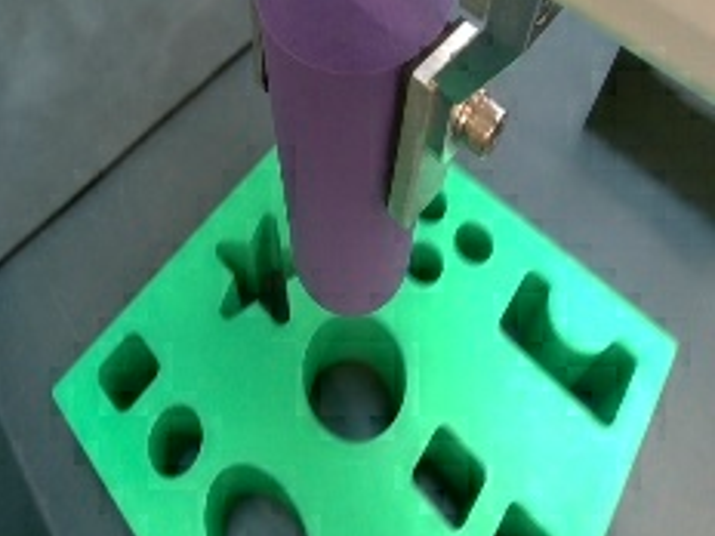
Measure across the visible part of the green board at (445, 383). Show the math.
True span: about 30.0 cm
Opposite edges: (60, 383), (661, 383)
Apparent span = 661 - 60 = 601 px
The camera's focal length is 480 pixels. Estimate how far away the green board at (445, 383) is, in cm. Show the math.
Depth = focal length * true span / apparent span = 480 * 30.0 / 601 = 24.0 cm
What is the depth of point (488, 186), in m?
0.350
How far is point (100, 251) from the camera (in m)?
0.338
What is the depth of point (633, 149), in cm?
35.6
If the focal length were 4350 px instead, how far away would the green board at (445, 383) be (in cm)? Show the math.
Depth = focal length * true span / apparent span = 4350 * 30.0 / 601 = 217.1 cm
